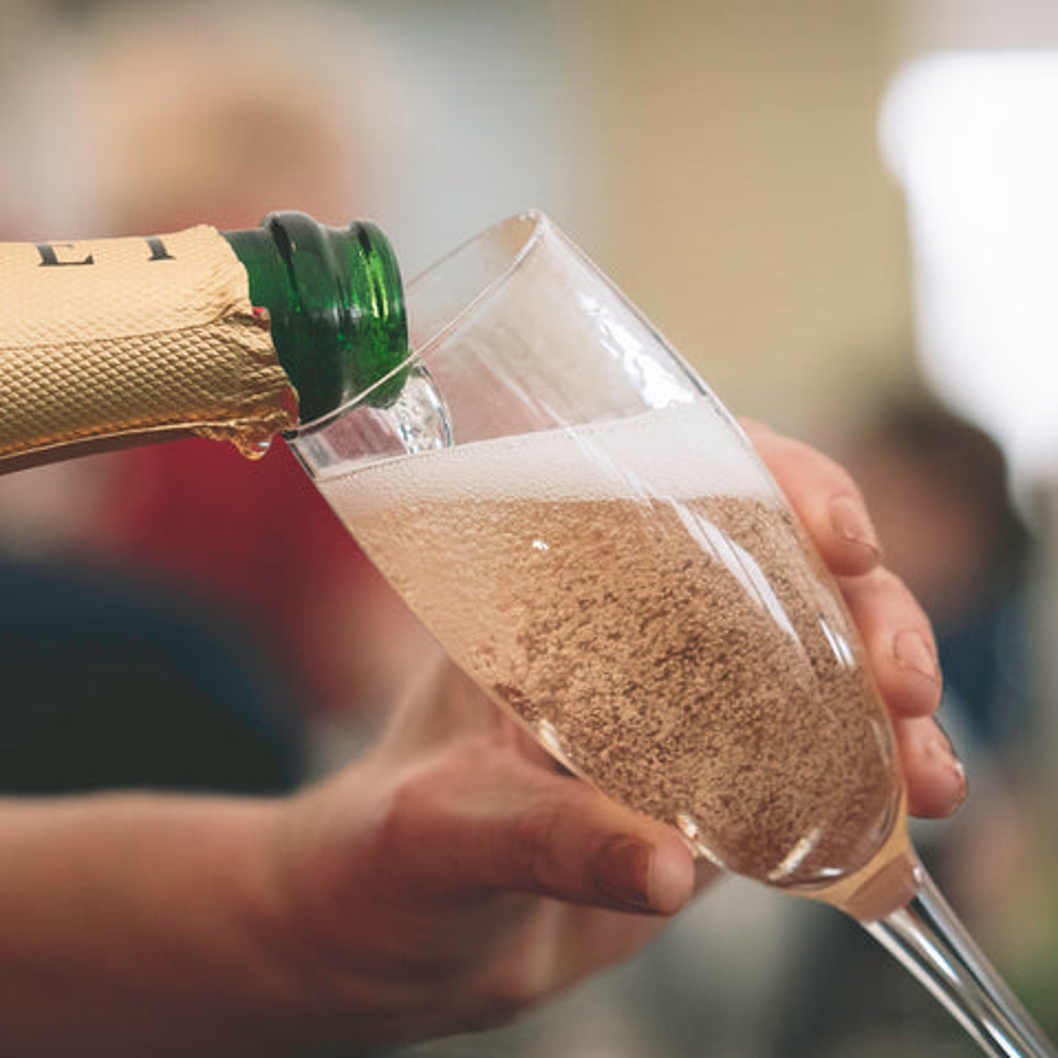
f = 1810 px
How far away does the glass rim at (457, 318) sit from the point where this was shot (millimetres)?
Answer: 262 millimetres
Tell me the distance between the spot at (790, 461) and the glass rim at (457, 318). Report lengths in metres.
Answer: 0.078 metres
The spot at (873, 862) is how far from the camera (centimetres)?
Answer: 28.6 centimetres
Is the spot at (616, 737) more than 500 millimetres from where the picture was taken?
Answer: nope
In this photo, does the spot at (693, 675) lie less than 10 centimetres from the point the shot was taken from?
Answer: nope
